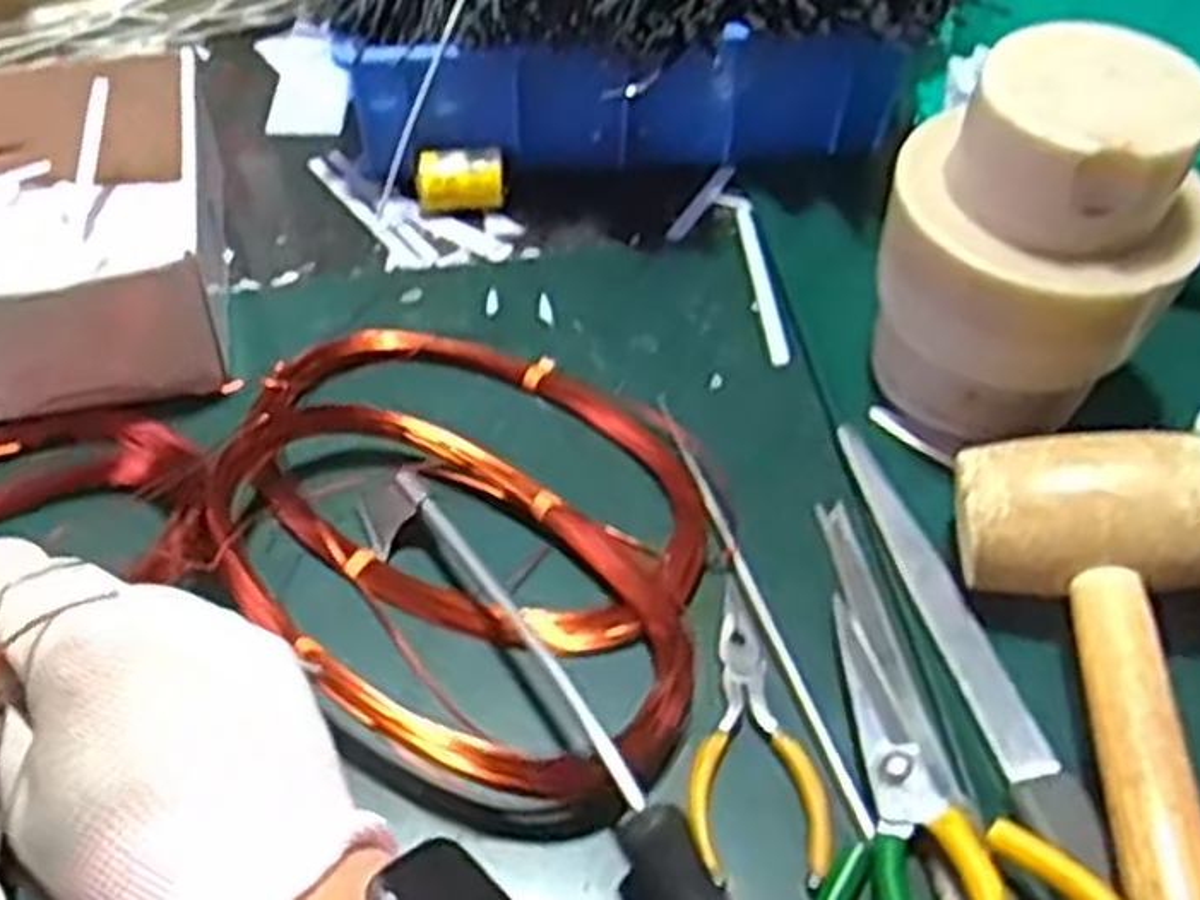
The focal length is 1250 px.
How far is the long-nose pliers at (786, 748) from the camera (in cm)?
45.3
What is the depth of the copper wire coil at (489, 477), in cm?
50.7
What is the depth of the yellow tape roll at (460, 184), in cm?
65.6
